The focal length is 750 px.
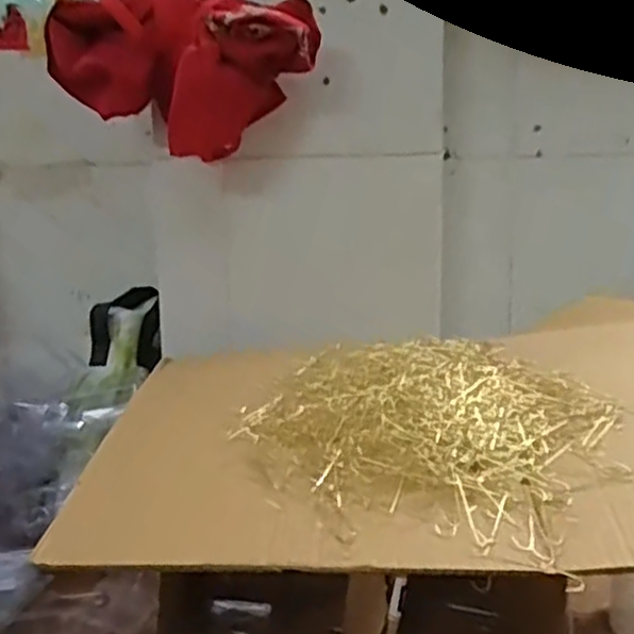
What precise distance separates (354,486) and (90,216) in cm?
60.6

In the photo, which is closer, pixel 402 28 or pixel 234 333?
pixel 402 28

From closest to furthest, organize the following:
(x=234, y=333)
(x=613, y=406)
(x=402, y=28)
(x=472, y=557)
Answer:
(x=472, y=557) → (x=613, y=406) → (x=402, y=28) → (x=234, y=333)

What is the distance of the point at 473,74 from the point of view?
982 mm

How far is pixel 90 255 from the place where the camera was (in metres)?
1.013

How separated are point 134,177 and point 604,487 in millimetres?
675

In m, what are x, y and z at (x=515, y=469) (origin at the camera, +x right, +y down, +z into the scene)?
(0.146, 0.112, 0.560)

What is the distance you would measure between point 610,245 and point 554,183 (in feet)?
0.390

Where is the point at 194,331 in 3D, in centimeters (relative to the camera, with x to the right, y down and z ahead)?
(-15.6, 1.8, 95.1)

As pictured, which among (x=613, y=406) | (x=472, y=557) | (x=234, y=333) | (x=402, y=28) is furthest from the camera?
(x=234, y=333)

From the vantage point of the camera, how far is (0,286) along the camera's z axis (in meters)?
1.066

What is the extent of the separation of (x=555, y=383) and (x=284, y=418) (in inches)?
9.39

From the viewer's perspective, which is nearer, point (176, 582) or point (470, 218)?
point (176, 582)

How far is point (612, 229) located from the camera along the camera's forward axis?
1068mm

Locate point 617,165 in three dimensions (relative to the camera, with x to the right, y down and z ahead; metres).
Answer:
(0.412, -0.208, 1.048)

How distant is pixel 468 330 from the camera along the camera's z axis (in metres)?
1.055

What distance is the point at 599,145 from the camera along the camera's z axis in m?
1.041

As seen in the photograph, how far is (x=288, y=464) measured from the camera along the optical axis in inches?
23.30

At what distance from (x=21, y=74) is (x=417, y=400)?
736 millimetres

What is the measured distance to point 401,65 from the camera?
2.865 ft

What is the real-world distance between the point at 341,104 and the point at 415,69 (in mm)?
93

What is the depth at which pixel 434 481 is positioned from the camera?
546 millimetres

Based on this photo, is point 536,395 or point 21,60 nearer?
point 536,395
